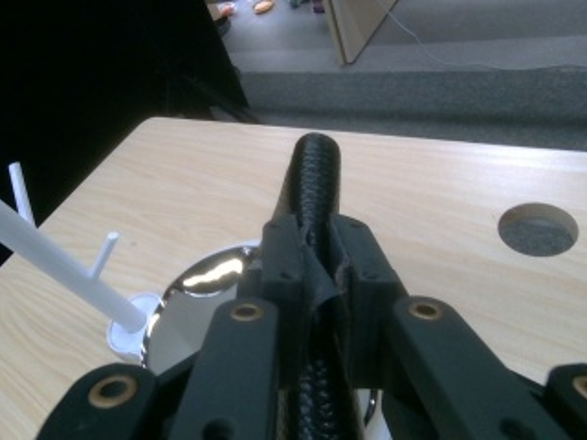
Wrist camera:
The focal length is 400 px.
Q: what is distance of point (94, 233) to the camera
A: 47.2 cm
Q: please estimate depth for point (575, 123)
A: 129.4 cm
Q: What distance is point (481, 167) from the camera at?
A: 35.4 cm
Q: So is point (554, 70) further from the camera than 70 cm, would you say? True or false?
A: True
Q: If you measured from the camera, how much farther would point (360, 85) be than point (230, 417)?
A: 157.8 cm
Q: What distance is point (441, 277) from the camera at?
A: 30.0 cm
